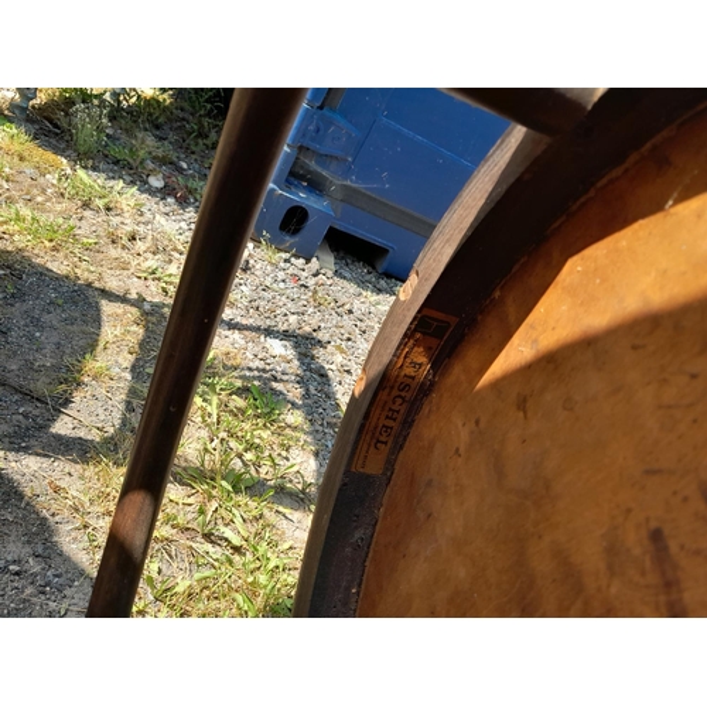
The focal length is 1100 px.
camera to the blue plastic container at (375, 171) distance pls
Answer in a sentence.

As far as I can tell, the blue plastic container at (375, 171) is 2.5 metres from the camera.

